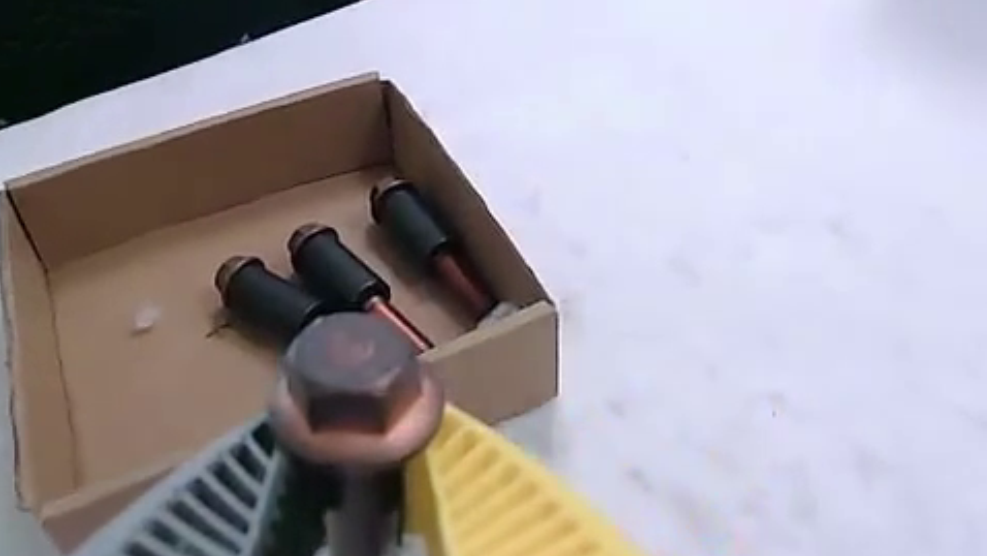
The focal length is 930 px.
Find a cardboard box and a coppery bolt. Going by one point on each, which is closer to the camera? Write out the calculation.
Cardboard box: pixel (114, 232), depth ~ 32.5 cm
Coppery bolt: pixel (354, 377), depth ~ 10.9 cm
Compare the depths: 10.9 < 32.5
Answer: coppery bolt
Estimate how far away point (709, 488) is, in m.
0.281
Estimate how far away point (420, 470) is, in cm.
11.0
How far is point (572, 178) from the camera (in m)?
0.374
